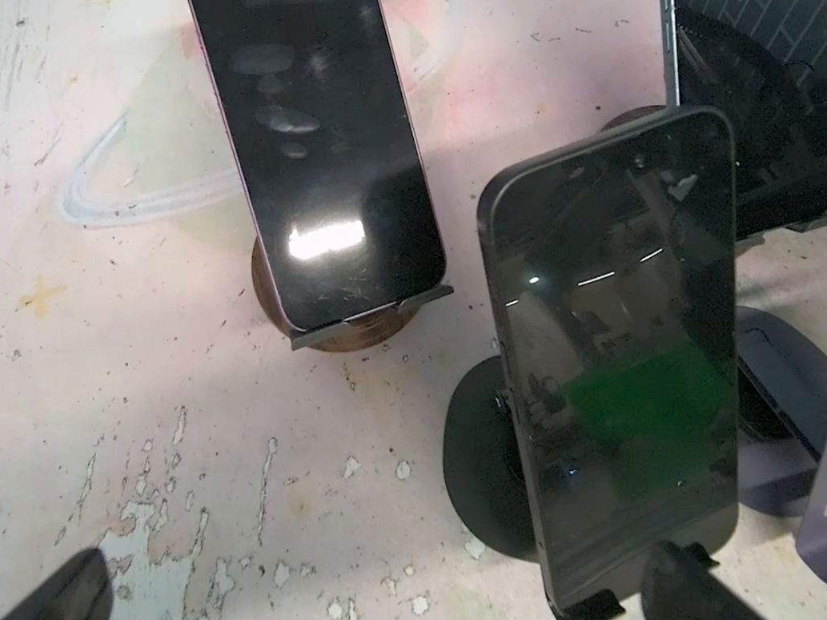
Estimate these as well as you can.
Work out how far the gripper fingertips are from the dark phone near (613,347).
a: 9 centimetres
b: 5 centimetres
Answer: a
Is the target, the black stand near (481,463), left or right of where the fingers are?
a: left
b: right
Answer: b
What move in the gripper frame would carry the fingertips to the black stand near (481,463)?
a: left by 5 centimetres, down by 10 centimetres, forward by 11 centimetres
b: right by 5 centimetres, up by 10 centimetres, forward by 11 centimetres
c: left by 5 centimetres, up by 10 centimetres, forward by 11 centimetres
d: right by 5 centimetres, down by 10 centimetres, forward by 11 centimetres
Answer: d
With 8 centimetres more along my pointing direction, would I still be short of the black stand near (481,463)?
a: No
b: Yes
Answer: b
